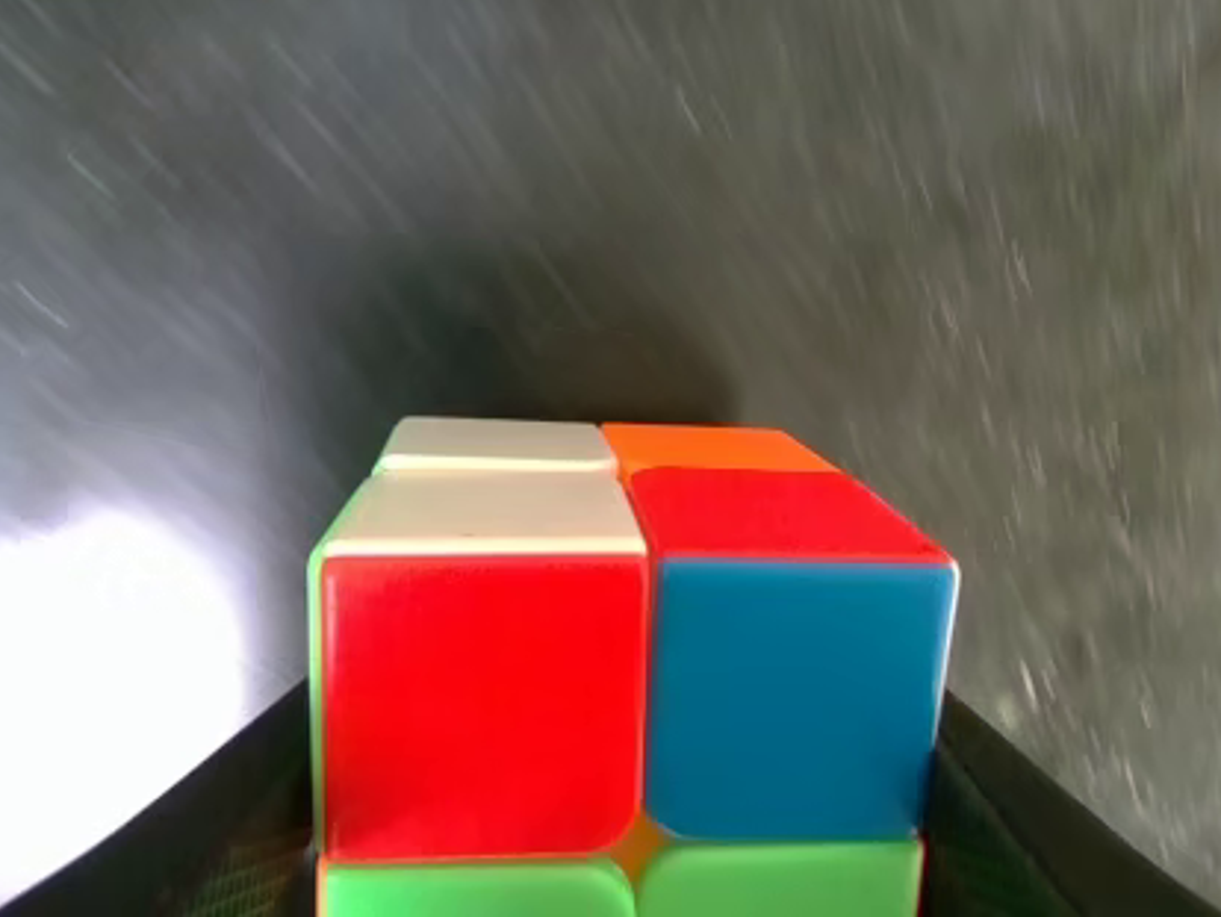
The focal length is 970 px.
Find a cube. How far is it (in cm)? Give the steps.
Position in the image: (806, 588)
Edge pixels: (656, 654), (945, 654)
Size in the image = 945 - 656 = 289 px
Actual size ≈ 2.4 cm
Distance = focal length * actual size / size in the image = 970 * 2.4 / 289 = 8.1 cm
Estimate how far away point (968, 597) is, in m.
0.151
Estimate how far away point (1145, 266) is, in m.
0.155
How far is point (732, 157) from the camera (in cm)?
13.9
